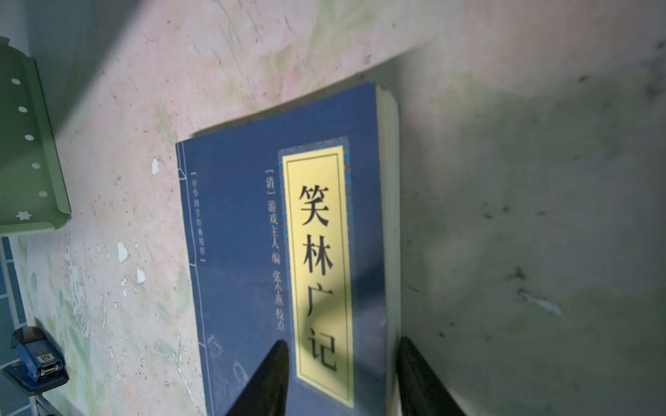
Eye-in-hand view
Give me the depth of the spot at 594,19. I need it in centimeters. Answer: 6.2 cm
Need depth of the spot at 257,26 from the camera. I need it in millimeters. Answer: 114 mm
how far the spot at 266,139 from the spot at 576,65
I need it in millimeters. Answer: 106 mm
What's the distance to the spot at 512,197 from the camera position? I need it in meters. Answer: 0.075 m
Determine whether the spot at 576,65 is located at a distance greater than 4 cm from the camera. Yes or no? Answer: Yes
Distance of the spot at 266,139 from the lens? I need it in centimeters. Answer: 10.6 cm
